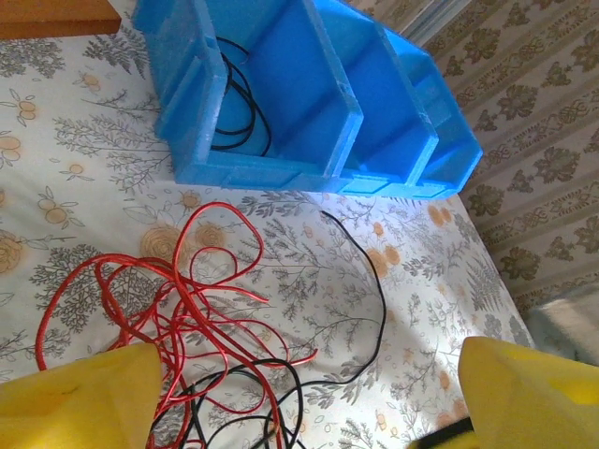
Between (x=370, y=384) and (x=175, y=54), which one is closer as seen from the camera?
(x=175, y=54)

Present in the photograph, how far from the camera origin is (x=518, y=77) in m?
0.685

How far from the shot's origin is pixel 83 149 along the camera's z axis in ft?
0.930

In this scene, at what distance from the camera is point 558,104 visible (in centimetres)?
64.5

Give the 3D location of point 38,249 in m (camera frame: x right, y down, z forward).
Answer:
(-0.172, 0.016, 0.235)

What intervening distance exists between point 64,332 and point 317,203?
283mm

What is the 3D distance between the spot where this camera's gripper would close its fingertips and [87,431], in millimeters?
50

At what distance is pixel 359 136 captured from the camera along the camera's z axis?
1.722ft

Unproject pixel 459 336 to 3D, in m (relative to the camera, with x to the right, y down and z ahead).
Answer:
(0.216, 0.153, 0.500)

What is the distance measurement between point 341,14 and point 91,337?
0.460m

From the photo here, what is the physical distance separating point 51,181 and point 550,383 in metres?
0.302

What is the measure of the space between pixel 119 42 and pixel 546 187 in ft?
2.335

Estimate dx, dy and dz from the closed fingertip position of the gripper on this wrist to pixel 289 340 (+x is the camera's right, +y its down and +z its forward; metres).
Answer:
(-0.013, 0.069, 0.232)

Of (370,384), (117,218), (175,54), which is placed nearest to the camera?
(117,218)

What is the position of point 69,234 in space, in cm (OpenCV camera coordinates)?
(-16.2, 0.6, 25.1)

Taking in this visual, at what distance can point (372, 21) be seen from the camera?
49.7 centimetres

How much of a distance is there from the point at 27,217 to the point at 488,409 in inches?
10.96

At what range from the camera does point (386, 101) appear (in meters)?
0.492

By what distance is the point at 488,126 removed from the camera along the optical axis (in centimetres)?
73.1

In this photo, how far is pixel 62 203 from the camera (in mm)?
256

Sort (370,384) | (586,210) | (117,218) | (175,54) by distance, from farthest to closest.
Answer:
1. (586,210)
2. (370,384)
3. (175,54)
4. (117,218)

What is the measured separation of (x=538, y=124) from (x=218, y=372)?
2.309 ft

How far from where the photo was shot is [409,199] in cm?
58.2

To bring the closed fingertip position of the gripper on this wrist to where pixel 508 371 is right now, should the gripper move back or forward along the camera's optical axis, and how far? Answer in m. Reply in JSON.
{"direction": "back", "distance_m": 0.022}

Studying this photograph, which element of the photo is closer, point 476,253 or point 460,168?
point 460,168

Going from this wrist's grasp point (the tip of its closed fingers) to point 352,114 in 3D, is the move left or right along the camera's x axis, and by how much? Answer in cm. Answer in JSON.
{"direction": "right", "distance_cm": 4.5}

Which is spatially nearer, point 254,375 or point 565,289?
point 254,375
